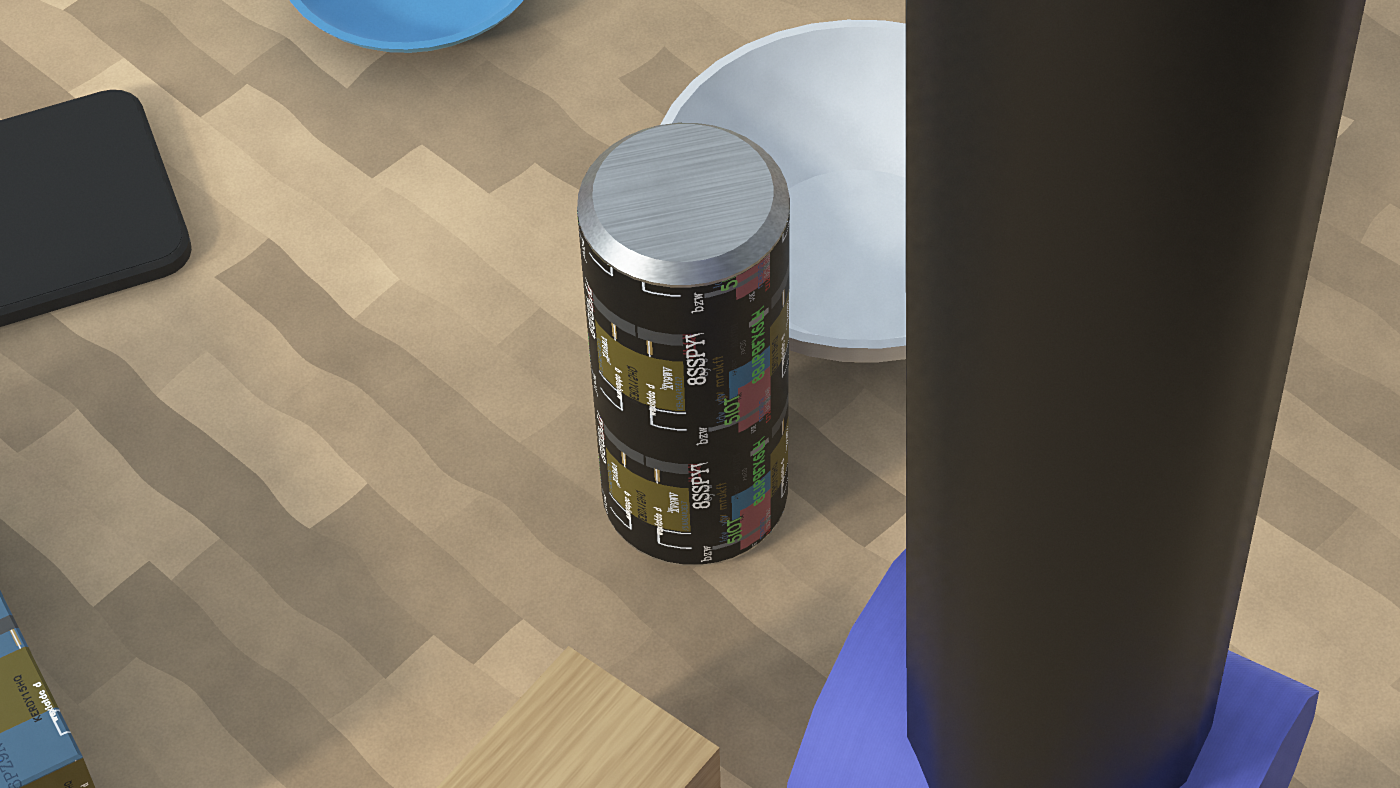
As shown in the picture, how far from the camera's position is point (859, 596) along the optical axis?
2.562ft

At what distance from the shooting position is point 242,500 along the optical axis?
0.805 meters

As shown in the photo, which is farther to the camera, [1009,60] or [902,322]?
[902,322]

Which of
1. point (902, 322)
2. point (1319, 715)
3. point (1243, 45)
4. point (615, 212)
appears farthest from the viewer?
point (902, 322)

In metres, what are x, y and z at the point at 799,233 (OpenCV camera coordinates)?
(0.030, -0.049, 0.854)

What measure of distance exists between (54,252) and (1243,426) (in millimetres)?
518

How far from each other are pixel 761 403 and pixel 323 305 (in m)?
0.174

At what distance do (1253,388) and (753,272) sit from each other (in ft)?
0.954

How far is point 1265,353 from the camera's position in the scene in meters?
0.400

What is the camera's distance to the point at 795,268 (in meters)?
0.846

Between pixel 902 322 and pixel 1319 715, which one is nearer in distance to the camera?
pixel 1319 715

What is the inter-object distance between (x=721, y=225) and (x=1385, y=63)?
30.6 centimetres

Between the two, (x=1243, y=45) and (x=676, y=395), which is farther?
(x=676, y=395)

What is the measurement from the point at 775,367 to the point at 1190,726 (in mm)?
246

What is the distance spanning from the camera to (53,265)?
847 mm

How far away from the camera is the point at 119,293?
33.50 inches

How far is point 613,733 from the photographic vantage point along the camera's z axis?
700 millimetres

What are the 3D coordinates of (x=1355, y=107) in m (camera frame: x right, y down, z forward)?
(0.207, -0.091, 0.885)

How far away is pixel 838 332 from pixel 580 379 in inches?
3.06

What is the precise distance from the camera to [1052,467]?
0.412 metres

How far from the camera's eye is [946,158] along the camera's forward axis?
0.367 m

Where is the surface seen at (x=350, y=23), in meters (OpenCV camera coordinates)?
(-0.113, -0.120, 0.909)

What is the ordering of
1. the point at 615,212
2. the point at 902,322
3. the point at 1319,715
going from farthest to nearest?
the point at 902,322 > the point at 1319,715 > the point at 615,212
